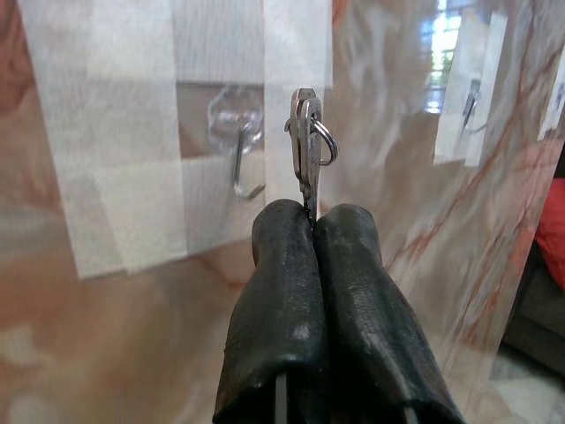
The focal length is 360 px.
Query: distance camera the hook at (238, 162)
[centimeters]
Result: 12.4cm.
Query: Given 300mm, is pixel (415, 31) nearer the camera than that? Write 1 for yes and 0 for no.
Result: 1
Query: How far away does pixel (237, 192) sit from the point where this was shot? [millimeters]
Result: The camera is 127mm from pixel (237, 192).
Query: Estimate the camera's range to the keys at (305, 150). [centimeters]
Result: Estimated at 9.9cm.
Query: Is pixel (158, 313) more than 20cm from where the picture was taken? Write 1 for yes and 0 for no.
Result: 0
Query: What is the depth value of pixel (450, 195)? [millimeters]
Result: I'd estimate 264mm.
